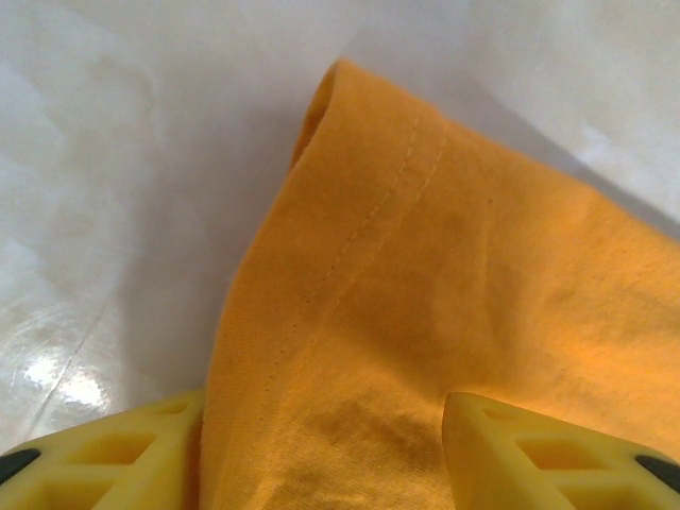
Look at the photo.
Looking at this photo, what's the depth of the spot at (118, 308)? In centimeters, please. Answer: around 8.7 cm
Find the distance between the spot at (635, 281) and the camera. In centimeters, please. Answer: around 10.5 cm
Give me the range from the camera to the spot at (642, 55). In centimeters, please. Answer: around 9.9 cm
